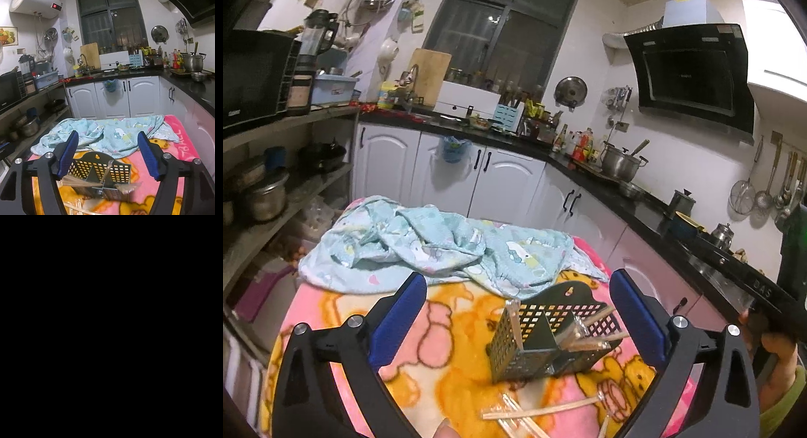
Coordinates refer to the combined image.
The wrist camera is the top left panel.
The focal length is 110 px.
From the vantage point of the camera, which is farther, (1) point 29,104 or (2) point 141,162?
(1) point 29,104

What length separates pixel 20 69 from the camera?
87.3 cm

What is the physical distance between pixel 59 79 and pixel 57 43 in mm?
678

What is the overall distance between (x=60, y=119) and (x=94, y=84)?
656mm

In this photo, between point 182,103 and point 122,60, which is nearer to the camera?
point 182,103

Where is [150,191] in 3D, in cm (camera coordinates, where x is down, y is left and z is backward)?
(26.2, -13.3, -26.0)

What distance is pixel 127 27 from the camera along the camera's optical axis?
158.3 centimetres

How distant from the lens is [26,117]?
0.94 metres

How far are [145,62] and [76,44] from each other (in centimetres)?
125.9

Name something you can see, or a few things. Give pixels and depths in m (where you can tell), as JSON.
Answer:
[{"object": "pink cartoon blanket", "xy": [150, 171], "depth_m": 0.074}, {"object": "metal handle", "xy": [108, 170]}, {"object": "perforated metal utensil holder", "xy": [98, 170], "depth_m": 0.298}, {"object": "microwave", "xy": [1, 94]}, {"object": "black counter", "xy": [200, 87], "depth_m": 0.499}, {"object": "crumpled light-blue cloth", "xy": [109, 131], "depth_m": 0.546}]

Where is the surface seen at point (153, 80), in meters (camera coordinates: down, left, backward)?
(-0.324, -0.560, -1.253)

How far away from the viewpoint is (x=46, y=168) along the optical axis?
60 mm

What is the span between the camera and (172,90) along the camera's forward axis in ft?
2.69

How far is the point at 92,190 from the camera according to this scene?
0.804 ft

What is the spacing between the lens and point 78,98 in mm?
1548

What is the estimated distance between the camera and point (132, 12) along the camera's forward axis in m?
1.42

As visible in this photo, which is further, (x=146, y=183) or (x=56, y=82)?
(x=56, y=82)
